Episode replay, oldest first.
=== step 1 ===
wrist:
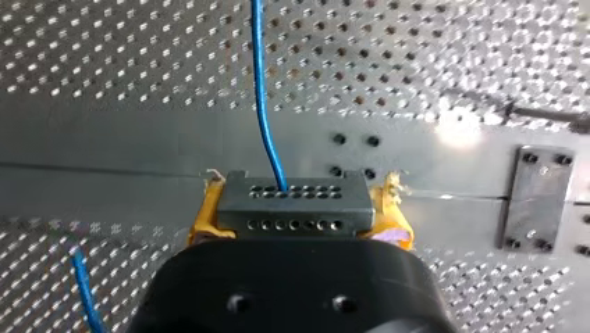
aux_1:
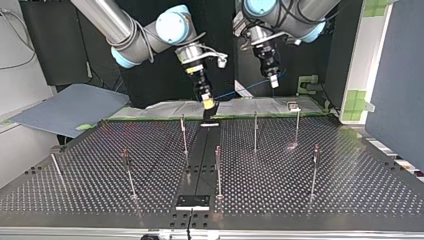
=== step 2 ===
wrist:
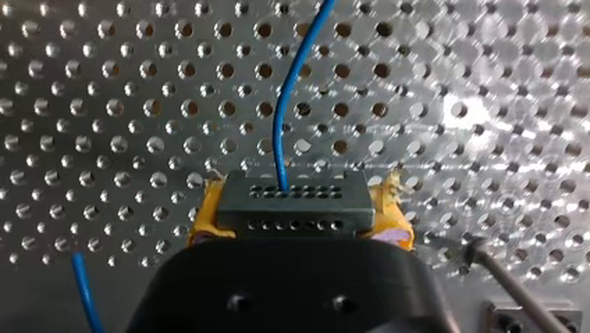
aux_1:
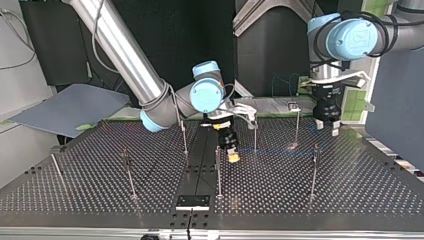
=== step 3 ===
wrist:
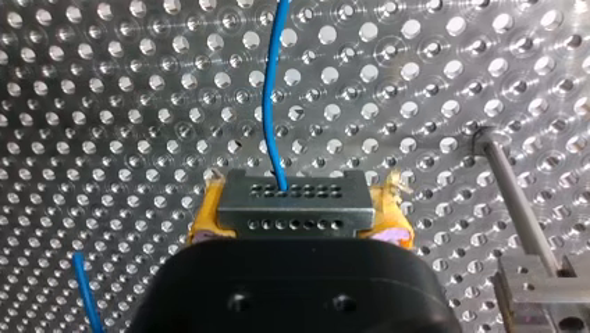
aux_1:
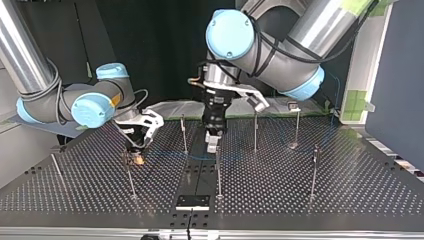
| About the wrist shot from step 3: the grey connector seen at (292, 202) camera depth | 115mm |
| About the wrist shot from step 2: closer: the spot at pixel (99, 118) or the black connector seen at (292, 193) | The black connector seen at (292, 193) |
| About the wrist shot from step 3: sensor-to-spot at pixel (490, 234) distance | 240mm |
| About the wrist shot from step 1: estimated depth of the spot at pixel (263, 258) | 82mm |
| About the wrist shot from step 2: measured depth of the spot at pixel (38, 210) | 239mm |
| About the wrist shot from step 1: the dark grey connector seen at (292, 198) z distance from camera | 114mm |
